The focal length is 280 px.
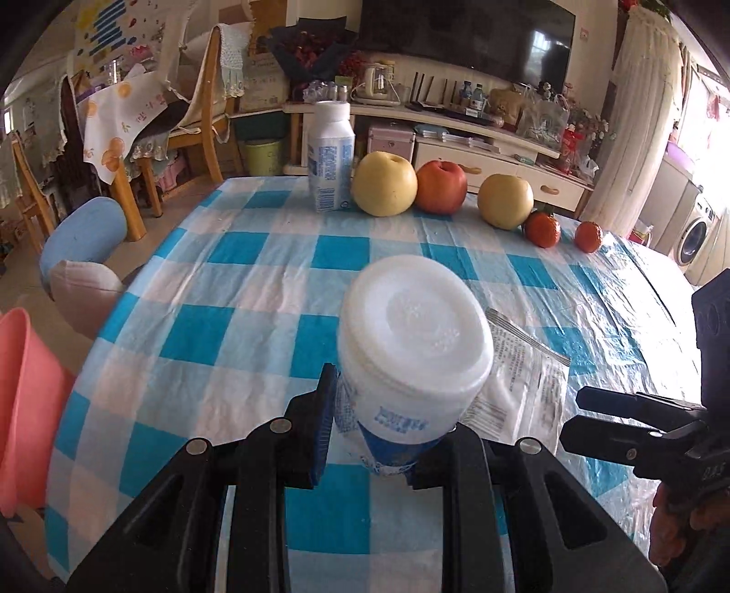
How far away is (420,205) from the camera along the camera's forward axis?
34.3cm

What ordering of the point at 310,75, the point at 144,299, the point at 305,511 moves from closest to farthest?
the point at 305,511, the point at 144,299, the point at 310,75

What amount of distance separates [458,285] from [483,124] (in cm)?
150.2

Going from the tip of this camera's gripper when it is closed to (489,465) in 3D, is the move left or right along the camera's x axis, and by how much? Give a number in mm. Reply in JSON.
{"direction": "right", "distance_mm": 35}

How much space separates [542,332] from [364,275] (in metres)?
0.24

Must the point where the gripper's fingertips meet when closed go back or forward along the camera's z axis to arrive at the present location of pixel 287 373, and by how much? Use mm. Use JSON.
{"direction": "forward", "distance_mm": 51}

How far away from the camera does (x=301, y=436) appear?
0.239 feet

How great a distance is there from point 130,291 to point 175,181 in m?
1.64

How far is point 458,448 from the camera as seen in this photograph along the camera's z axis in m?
0.07

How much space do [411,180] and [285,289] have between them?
19.0cm

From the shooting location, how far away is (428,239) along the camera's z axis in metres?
0.31

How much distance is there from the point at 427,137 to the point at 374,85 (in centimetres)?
36.1

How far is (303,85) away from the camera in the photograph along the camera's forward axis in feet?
3.32

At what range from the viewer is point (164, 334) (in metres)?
0.19

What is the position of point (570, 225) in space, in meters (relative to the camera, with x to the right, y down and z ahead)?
(0.376, -0.141, 0.405)

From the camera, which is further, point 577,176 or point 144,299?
point 577,176

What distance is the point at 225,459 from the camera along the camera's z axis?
66mm

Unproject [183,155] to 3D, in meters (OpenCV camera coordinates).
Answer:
(-1.174, -0.938, 1.334)

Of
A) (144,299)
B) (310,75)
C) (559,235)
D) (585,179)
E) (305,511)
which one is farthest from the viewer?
(585,179)

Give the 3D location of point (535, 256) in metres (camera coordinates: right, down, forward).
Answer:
(0.219, -0.059, 0.314)

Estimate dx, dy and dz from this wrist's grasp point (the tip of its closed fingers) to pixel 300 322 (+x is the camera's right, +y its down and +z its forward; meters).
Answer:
(-0.051, -0.019, 0.082)

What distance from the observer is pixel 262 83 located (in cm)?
103.1

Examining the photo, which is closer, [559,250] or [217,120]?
[559,250]

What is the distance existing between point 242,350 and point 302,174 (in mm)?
1319

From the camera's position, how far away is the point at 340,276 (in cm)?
25.3

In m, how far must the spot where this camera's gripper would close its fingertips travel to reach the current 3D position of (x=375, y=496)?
0.08

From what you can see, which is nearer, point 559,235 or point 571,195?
point 559,235
